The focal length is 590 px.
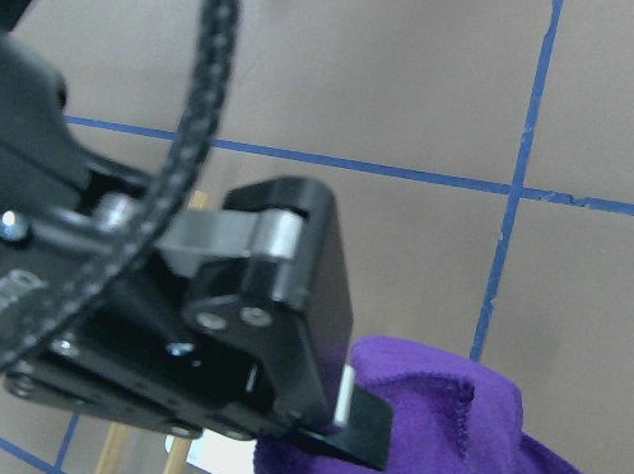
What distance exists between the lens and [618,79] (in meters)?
0.523

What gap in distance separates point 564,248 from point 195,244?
1.541 ft

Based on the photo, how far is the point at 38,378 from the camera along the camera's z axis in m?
0.139

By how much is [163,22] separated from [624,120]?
578 mm

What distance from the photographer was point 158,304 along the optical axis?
115 mm

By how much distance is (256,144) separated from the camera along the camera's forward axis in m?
0.669

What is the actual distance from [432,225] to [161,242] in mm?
479

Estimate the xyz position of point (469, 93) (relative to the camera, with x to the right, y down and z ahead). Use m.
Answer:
(0.152, -0.144, 0.579)

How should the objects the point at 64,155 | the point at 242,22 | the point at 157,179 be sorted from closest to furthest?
the point at 157,179 < the point at 64,155 < the point at 242,22

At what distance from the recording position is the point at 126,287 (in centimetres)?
11.1

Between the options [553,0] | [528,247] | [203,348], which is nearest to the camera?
[203,348]

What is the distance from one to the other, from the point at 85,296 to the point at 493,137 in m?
0.528

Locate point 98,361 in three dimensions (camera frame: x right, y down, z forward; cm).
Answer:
(-4.4, 2.5, 12.2)

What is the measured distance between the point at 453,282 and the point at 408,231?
0.219ft

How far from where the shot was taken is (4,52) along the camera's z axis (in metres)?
0.101

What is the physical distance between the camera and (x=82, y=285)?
8.0 centimetres

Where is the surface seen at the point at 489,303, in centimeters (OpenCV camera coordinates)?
(15.3, 5.9, 52.1)

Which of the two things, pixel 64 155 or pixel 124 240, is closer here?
pixel 124 240

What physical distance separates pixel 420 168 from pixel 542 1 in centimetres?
20.6

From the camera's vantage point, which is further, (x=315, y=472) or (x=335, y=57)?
(x=335, y=57)

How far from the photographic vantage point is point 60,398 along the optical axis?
150 millimetres

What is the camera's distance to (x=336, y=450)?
0.522 ft
